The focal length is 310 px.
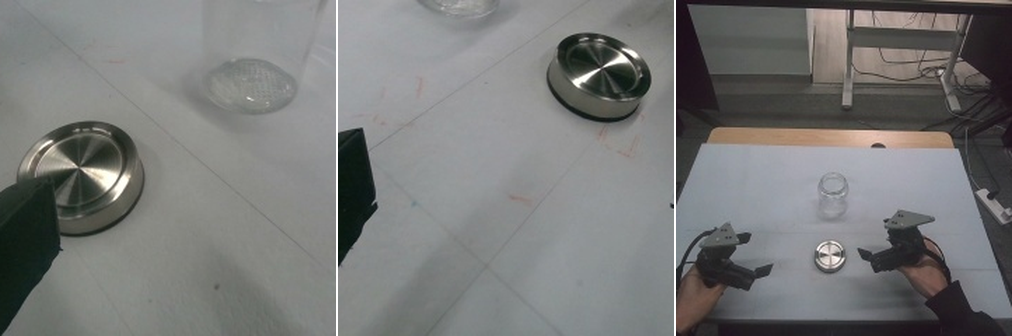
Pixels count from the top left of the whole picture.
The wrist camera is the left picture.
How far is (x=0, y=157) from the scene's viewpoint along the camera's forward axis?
0.215 metres

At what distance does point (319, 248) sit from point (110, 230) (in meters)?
0.115

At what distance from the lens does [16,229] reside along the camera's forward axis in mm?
70

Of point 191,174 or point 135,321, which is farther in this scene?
point 191,174

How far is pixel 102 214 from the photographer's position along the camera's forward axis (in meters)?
0.165

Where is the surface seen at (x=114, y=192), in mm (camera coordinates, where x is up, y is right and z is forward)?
(-13, -29, 168)

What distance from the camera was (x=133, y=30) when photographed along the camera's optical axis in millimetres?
298

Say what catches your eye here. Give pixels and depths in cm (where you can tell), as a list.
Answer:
- lid (81,173): 17.8 cm
- jar (262,48)

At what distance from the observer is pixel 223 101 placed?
8.91 inches

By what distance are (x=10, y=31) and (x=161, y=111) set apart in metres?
0.201

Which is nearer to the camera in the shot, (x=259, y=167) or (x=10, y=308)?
(x=10, y=308)

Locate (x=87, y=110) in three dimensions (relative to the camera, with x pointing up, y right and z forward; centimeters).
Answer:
(4.5, -6.1, 23.6)

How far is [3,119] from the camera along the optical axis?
0.779ft

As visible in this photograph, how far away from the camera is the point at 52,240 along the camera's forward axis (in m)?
0.082

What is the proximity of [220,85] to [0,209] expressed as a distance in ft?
0.636

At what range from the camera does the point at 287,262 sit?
155 millimetres

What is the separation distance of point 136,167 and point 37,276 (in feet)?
0.354

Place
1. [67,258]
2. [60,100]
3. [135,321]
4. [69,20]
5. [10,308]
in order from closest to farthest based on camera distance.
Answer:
[10,308] < [135,321] < [67,258] < [60,100] < [69,20]
